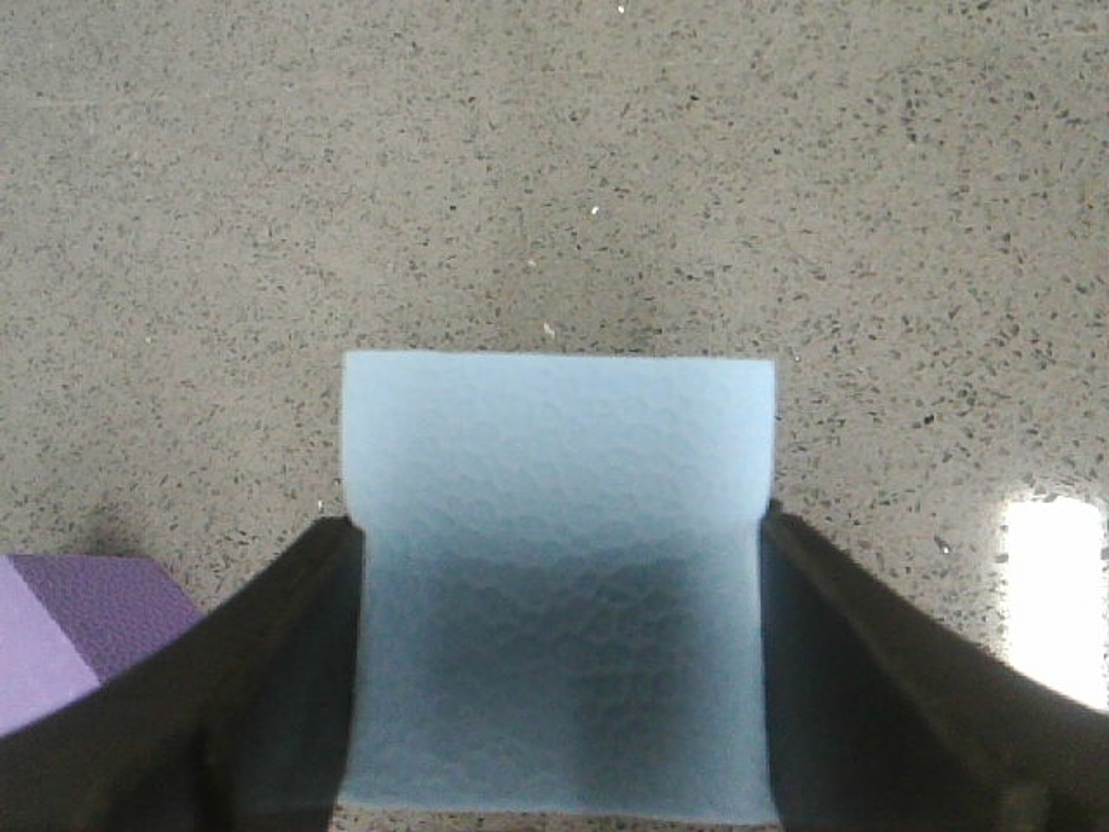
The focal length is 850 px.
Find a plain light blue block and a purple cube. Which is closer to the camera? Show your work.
Plain light blue block: pixel (560, 510), depth ~ 11.2 cm
Purple cube: pixel (82, 616), depth ~ 24.1 cm
Compare the depths: 11.2 < 24.1
Closer to the camera: plain light blue block
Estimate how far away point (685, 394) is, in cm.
11.3
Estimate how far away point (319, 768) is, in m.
0.10
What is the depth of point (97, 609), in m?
0.25
